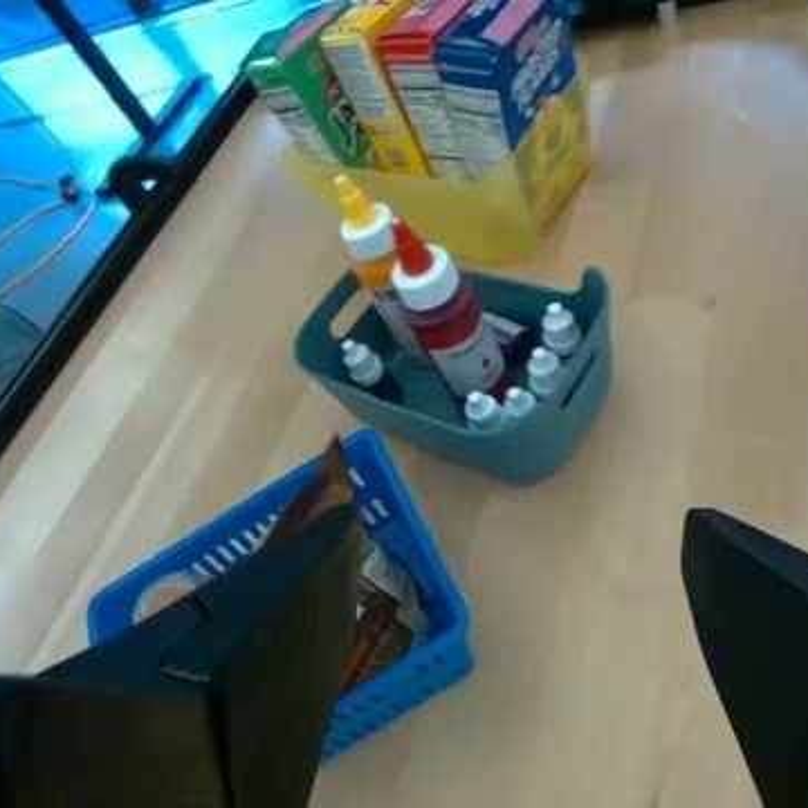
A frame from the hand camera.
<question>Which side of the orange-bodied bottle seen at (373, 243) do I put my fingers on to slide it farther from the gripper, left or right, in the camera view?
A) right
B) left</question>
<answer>A</answer>
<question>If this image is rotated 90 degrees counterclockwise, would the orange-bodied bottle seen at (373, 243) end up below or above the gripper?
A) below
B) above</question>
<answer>A</answer>
